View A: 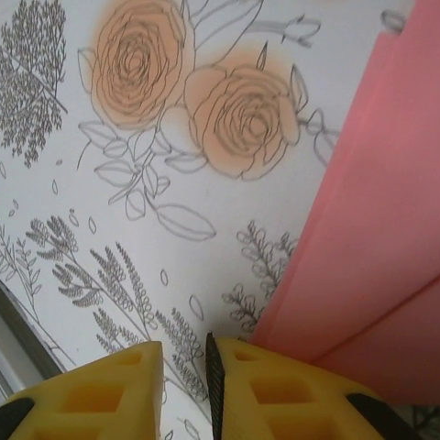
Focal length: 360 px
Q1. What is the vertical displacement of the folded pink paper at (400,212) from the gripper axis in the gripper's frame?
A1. up by 4.5 cm

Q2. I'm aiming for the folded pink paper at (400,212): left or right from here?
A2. right

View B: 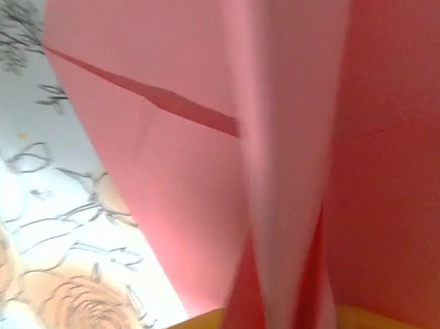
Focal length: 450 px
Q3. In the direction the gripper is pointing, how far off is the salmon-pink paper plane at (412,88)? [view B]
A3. about 0.9 cm

